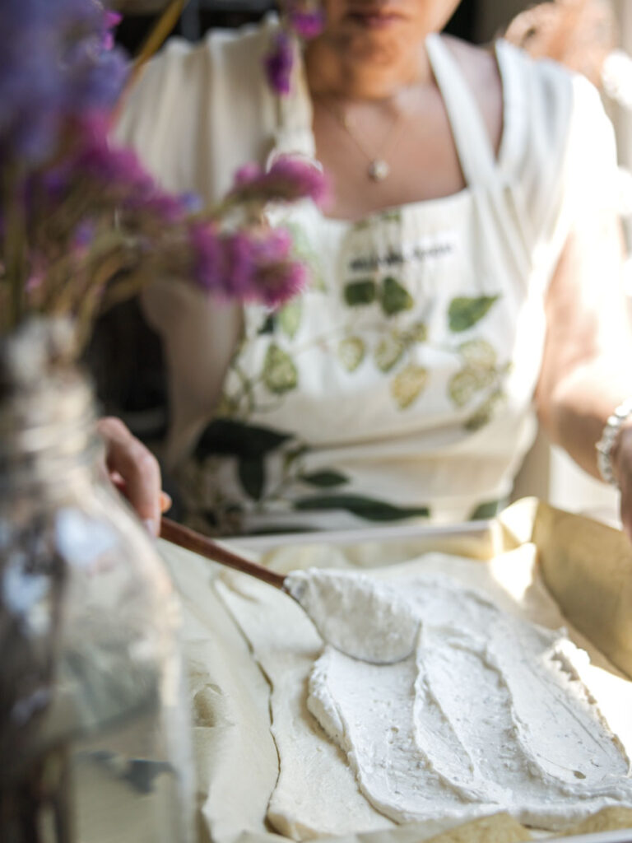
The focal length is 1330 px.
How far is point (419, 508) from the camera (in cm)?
124.8
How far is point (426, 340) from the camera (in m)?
1.22
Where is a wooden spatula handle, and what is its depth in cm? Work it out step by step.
Location: (216, 551)
Endpoints: (160, 525), (282, 584)
Size in pixels = sqrt((282 - 160)^2 + (584 - 525)^2) = 136 px
True size ≈ 10.0 cm
Distance = focal length * true size / size in pixels = 1330 * 10.0 / 136 = 97.8 cm
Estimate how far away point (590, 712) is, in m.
0.89
